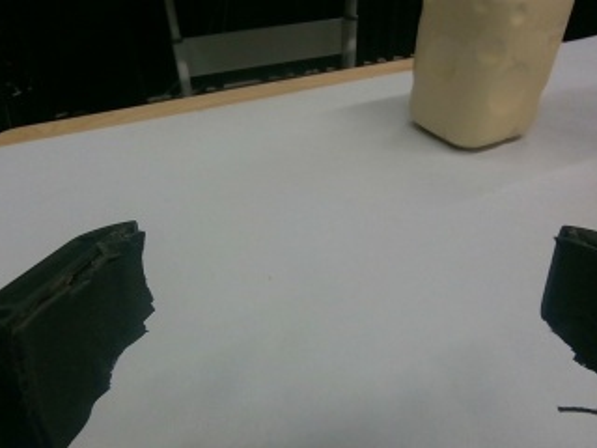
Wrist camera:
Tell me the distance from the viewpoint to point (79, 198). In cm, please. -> 28.5 centimeters
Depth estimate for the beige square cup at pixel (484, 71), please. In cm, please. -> 27.6 centimeters
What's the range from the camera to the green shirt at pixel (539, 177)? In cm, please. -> No green shirt visible
